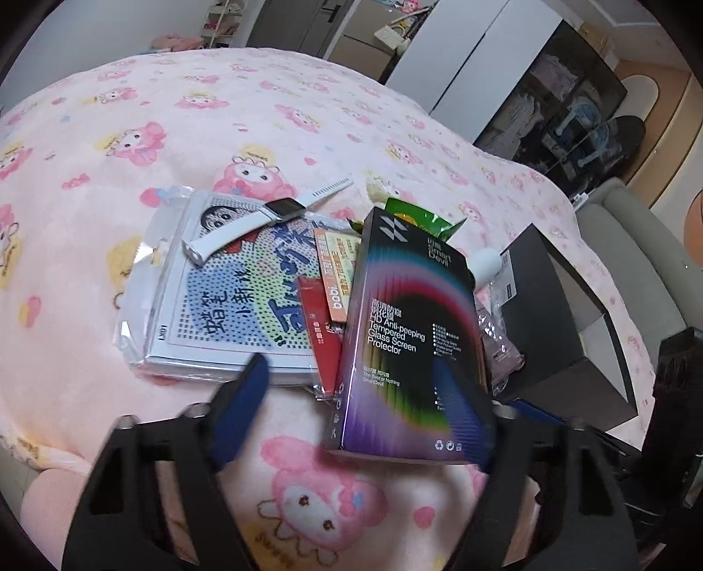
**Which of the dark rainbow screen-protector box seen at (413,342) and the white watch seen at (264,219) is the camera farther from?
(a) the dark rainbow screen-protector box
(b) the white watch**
b

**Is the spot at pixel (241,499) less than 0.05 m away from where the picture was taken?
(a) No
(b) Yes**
a

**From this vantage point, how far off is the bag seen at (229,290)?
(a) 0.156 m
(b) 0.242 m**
a

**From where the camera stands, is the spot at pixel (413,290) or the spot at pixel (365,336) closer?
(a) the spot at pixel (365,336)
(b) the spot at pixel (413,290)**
a

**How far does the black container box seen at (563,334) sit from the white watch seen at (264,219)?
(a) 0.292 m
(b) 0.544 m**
a

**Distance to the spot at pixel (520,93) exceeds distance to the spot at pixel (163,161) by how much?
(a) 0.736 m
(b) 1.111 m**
b

